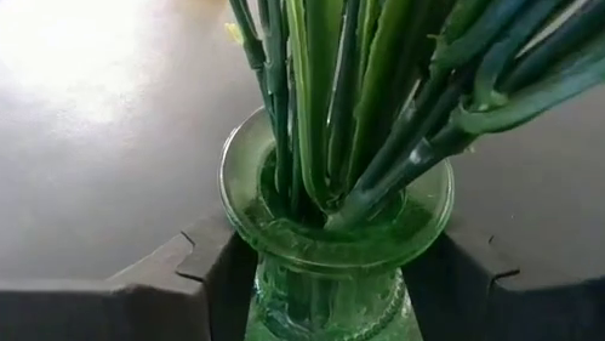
Operator: I need to know whether the green vase at (334,243) is less than 0.02 m from the hand's fingertips. Return JSON.
Robot: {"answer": false}
